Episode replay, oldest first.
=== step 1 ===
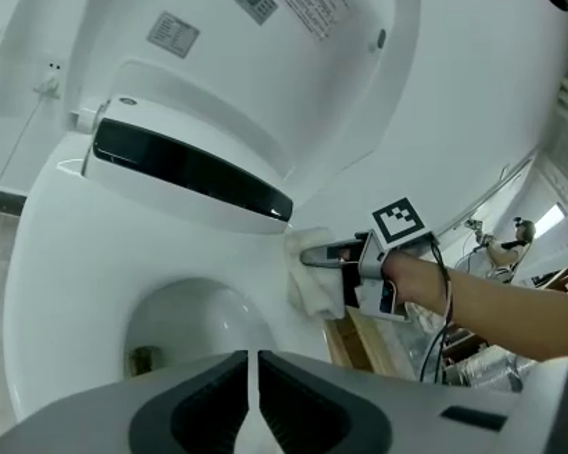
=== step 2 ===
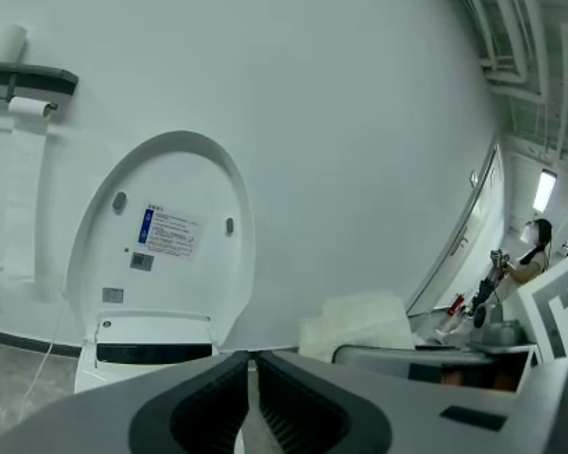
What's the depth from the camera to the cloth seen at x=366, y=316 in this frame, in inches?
5.7 inches.
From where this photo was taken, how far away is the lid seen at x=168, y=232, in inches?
16.9 inches.
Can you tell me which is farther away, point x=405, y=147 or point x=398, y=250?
Point x=398, y=250.
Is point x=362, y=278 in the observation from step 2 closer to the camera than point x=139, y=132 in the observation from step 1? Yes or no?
No.
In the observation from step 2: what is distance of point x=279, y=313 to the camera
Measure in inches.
39.2 inches.
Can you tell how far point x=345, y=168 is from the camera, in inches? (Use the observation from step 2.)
32.4 inches.
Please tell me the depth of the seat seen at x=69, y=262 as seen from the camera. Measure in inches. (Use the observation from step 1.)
4.3 inches.
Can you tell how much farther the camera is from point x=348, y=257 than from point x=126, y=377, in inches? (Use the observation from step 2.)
29.2 inches.
